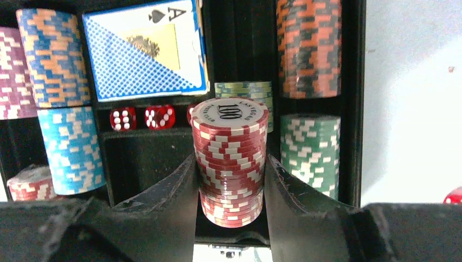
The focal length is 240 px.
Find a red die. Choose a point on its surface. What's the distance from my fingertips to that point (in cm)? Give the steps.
Where the fingertips would meet: at (231, 159), depth ≈ 14.9 cm
Red die: at (122, 117), depth ≈ 18.8 cm
Ahead = object depth - fingertip depth = 18.8 - 14.9 = 3.9 cm
Right of the fingertips ≈ -8.8 cm
Down from the fingertips ≈ -2.9 cm
Total distance = √(ahead² + right² + down²) = √(3.9² + (-8.8)² + (-2.9)²) = 10.1 cm
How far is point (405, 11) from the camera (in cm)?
16.4
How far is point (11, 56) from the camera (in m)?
0.175
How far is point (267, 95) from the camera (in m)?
0.155
